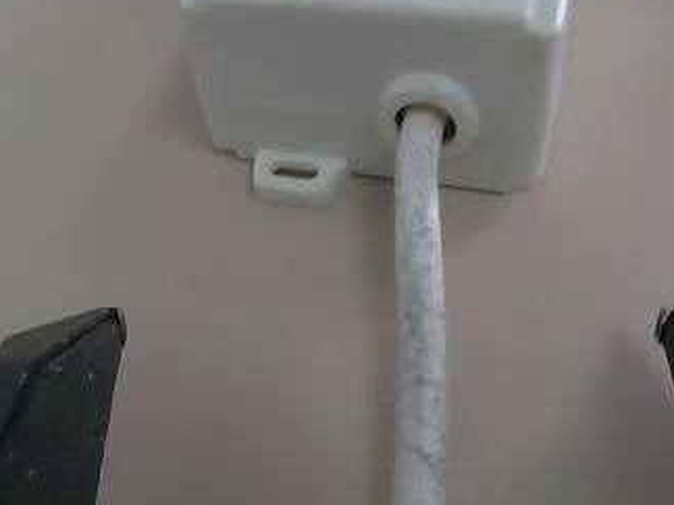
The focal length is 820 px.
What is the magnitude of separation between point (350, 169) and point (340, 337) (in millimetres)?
32

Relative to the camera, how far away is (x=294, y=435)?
0.114 metres

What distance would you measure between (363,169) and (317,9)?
31 millimetres

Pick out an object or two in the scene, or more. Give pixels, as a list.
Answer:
- cord (421, 316)

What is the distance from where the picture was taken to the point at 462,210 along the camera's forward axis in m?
0.140

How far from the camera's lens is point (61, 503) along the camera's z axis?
7.6 centimetres

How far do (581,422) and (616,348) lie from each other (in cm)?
1.4

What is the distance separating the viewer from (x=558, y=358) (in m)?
0.121

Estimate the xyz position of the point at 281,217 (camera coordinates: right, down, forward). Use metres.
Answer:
(-0.010, -0.006, 0.144)

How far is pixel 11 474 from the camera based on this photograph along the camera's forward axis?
0.065m

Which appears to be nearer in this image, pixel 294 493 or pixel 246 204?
pixel 294 493

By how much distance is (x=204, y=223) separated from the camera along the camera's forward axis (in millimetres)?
144

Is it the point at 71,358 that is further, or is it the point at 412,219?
the point at 412,219

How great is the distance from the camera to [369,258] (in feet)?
0.450

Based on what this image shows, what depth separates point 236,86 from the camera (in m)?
0.136

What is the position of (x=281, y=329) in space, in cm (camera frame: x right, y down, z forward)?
(-0.9, 1.2, 12.8)
